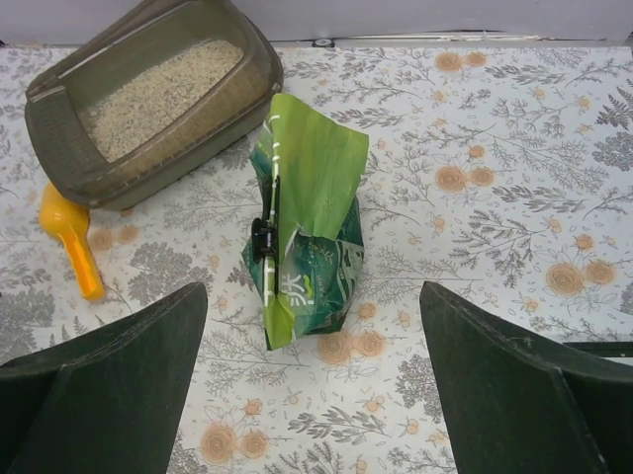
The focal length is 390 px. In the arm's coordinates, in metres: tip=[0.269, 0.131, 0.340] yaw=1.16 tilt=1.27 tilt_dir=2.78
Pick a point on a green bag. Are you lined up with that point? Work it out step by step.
Green bag: pixel (307, 226)
Where the gripper would land if lowered straight down: (358, 365)
Gap right in the picture ≈ -0.036 m
Gap up in the picture ≈ 0.115 m
Picture right, in the arm's axes = (cos(yaw), sin(yaw)) = (cos(1.16), sin(1.16)) = (0.399, 0.917)
Picture up, in the arm's axes = (-sin(yaw), cos(yaw)) = (-0.917, 0.399)
Move = gap right * picture right + gap up * picture up = -0.036 * (0.399, 0.917) + 0.115 * (-0.917, 0.399) = (-0.120, 0.013) m
Goal = tip + move = (0.269, 0.131) + (-0.120, 0.013) = (0.149, 0.144) m
Distance to move = sqrt((-0.120)^2 + 0.013^2) = 0.121 m
Lined up (within 0.02 m)? 0.121 >= 0.02, so no
